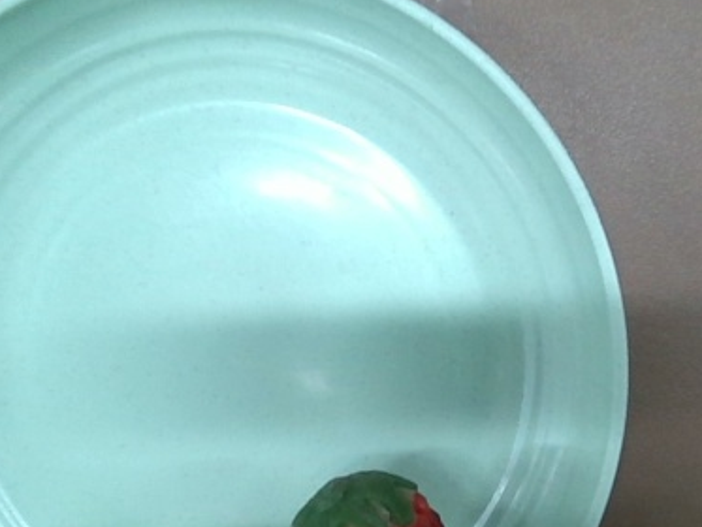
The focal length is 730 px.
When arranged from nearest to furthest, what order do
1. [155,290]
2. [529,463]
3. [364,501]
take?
[364,501] → [529,463] → [155,290]

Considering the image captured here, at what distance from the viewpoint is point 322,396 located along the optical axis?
0.629 ft

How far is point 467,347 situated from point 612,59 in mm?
81

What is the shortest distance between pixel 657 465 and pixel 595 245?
66 millimetres

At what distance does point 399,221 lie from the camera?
187mm

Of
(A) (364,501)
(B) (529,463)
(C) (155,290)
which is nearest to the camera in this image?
(A) (364,501)

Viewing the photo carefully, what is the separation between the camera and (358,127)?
18.7 cm

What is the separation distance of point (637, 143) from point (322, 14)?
84 millimetres

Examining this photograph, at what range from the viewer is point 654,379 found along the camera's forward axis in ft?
0.595

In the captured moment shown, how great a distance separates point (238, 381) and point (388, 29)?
0.097m

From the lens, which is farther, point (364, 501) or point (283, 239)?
point (283, 239)

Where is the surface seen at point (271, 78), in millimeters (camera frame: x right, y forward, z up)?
(-19, 189, 46)

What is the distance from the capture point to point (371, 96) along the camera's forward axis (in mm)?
184

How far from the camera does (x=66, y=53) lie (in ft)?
0.624

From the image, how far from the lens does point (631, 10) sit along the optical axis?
0.180 meters

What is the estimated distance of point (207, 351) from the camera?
0.197m

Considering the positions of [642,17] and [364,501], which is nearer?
[364,501]

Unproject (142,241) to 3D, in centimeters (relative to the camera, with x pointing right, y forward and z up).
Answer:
(-5.5, 19.8, 0.5)

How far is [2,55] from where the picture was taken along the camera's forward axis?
0.187 m

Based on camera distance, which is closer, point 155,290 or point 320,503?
point 320,503

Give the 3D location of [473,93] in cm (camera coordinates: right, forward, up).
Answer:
(2.9, 17.1, 4.0)

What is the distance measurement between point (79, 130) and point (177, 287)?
0.047 m

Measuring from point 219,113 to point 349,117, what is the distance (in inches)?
1.32
